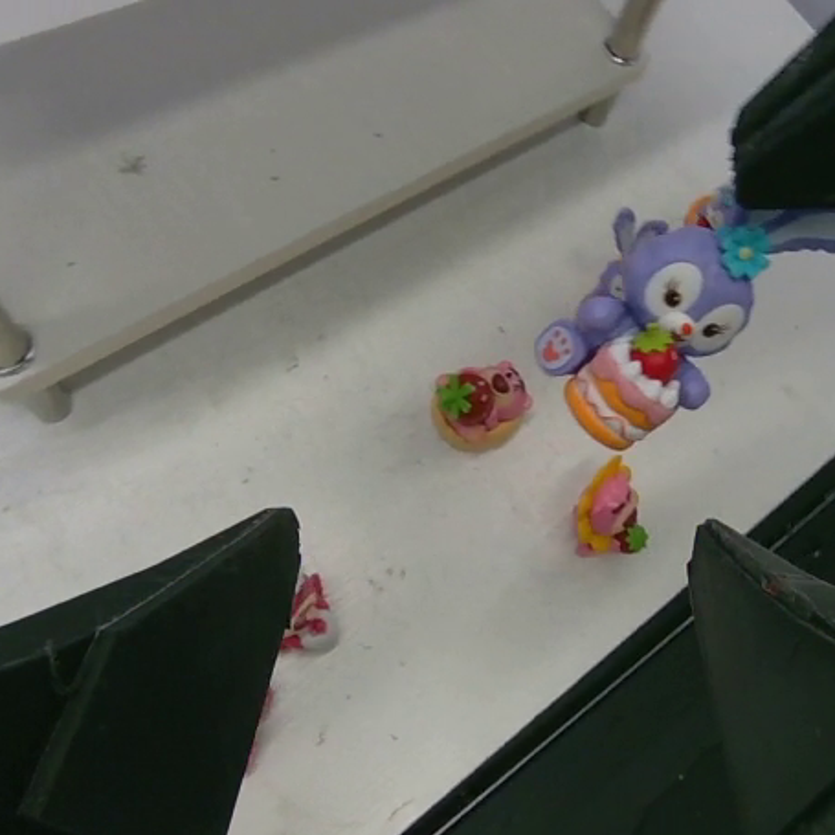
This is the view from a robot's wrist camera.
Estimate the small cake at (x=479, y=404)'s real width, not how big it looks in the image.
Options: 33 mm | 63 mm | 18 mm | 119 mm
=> 63 mm
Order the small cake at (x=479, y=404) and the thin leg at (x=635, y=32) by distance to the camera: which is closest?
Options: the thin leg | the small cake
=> the small cake
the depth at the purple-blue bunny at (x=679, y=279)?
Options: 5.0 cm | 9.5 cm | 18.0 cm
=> 18.0 cm
